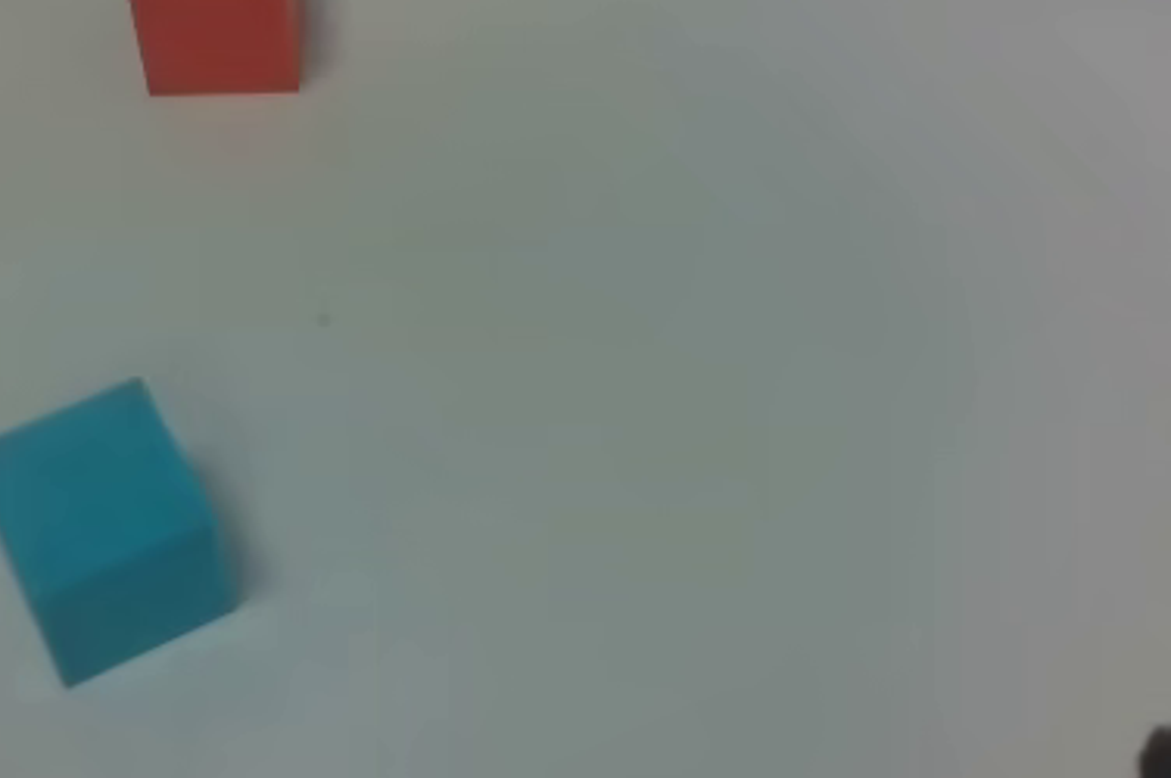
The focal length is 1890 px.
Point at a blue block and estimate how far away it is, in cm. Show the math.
Location: (94, 502)
Edge pixels: (57, 413), (158, 644)
Apparent size = sqrt((158 - 57)^2 + (644 - 413)^2) = 252 px
Real size: about 5.3 cm
Depth = focal length * real size / apparent size = 1890 * 5.3 / 252 = 39.8 cm
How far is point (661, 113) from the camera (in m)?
0.499
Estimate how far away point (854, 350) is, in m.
0.446
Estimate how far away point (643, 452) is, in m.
0.430
